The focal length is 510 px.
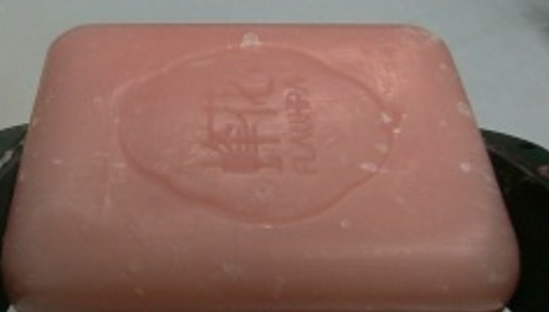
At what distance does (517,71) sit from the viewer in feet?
0.838

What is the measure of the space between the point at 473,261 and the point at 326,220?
1.9 centimetres

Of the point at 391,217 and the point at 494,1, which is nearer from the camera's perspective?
the point at 391,217

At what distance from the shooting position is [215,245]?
0.213ft

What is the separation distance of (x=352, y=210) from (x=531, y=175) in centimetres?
2.8

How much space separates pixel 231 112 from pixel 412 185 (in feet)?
0.088

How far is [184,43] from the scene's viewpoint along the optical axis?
0.078 metres

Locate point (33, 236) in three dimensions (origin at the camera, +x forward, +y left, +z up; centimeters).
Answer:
(6.3, 3.2, -1.1)

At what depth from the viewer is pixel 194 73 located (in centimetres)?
7.6

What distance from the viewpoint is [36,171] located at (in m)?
0.067

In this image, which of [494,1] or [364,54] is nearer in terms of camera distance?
[364,54]

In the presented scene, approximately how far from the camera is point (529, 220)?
0.259 feet

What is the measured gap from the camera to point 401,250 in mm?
68

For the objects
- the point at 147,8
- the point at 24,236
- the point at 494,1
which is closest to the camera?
the point at 24,236

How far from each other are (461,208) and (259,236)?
0.090ft

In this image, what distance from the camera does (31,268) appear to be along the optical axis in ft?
0.205

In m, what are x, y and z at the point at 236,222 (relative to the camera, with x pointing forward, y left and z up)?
(0.066, 0.005, -0.009)

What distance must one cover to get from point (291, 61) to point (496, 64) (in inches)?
8.11

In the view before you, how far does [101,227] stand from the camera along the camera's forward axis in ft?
0.211

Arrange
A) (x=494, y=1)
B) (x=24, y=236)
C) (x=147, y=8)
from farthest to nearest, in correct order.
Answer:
(x=494, y=1) → (x=147, y=8) → (x=24, y=236)

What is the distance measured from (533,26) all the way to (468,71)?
0.188ft

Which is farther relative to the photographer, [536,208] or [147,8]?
[147,8]

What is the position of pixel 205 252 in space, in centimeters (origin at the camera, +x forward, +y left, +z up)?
(6.5, 0.9, -1.2)
